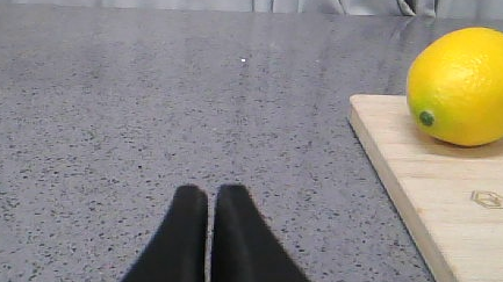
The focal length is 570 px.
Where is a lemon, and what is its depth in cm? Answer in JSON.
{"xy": [473, 84], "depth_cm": 31.6}
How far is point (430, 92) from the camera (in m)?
0.324
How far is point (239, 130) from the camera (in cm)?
40.1
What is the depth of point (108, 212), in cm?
30.1
